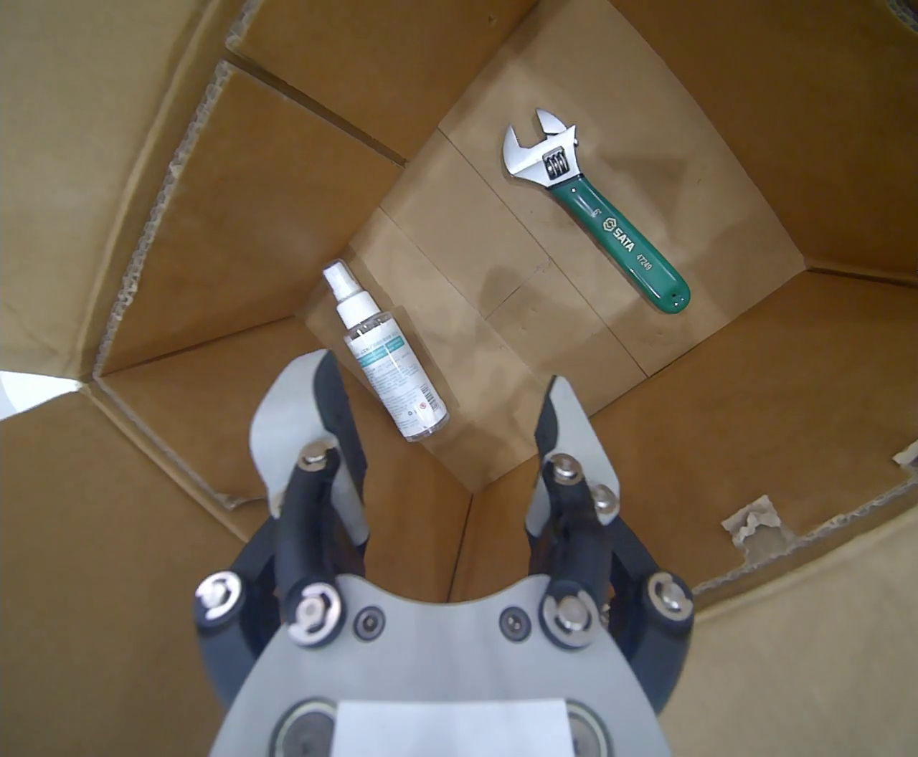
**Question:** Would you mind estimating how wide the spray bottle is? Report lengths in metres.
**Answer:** 0.037 meters

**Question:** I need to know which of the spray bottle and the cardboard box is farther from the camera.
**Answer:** the spray bottle

